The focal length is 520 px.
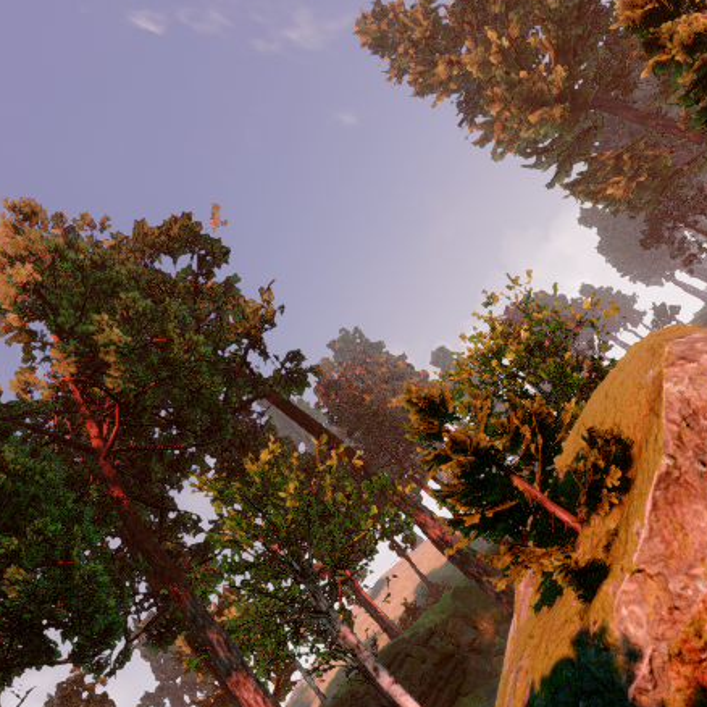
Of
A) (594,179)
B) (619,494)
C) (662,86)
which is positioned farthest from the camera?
(594,179)

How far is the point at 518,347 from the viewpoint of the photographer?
55.9ft

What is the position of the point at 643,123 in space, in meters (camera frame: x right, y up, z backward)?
(31.14, 24.20, -60.22)

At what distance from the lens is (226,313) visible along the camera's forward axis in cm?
4172

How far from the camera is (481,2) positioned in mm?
68466

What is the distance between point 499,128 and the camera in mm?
66236

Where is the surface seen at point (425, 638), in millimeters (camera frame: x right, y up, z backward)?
(5144, -20720, -35212)

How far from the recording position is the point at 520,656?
7679 mm

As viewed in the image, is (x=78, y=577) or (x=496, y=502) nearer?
(x=496, y=502)

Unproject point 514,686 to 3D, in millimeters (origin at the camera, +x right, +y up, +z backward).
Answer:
(2398, -5020, -7254)

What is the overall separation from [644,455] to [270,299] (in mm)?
26311

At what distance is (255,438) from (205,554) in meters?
12.3

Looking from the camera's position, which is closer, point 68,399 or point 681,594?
point 681,594

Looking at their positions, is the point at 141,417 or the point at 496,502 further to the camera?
the point at 141,417

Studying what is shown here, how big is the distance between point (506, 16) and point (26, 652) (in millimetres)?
76220

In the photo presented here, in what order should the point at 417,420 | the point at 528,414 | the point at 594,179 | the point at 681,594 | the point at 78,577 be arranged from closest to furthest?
the point at 681,594, the point at 528,414, the point at 417,420, the point at 78,577, the point at 594,179

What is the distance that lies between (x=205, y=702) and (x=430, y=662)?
82.6ft

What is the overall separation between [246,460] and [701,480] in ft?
69.9

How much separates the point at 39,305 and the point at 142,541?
1545 cm

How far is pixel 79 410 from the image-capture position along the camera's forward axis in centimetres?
2697

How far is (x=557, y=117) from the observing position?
6053 cm

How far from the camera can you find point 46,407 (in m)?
27.4

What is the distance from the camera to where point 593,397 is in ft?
37.7
